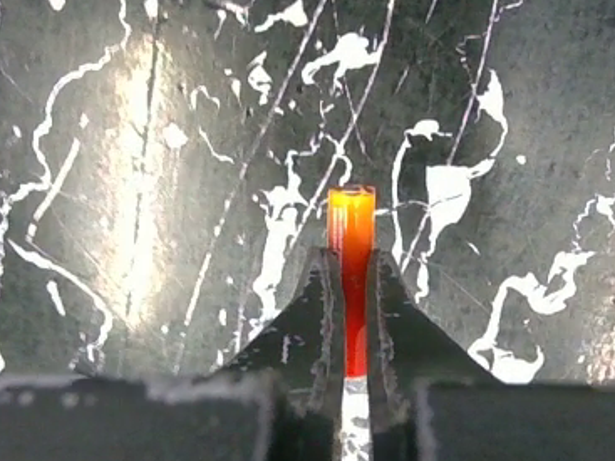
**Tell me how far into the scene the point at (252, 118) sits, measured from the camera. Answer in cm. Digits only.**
18.7

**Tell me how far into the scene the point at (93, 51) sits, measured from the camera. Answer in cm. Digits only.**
18.6

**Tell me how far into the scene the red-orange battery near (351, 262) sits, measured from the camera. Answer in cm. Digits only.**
13.9

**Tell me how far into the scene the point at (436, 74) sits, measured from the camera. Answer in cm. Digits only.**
17.7

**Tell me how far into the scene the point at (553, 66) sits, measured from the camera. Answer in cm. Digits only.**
17.3

